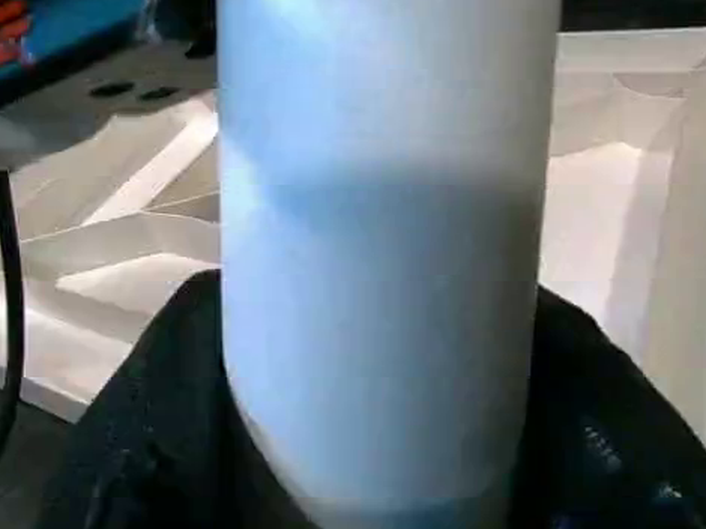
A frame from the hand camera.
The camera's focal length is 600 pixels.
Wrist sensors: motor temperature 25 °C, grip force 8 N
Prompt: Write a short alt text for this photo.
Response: A close-up of a smooth, pale cylindrical object between dark gripper parts, with cream-coloured panels behind it.

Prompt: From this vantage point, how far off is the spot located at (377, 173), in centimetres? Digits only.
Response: 6.2

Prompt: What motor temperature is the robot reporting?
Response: The motor temperature is 25 °C.

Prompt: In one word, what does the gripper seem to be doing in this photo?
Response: Holding

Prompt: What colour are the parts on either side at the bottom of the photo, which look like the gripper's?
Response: They are black.

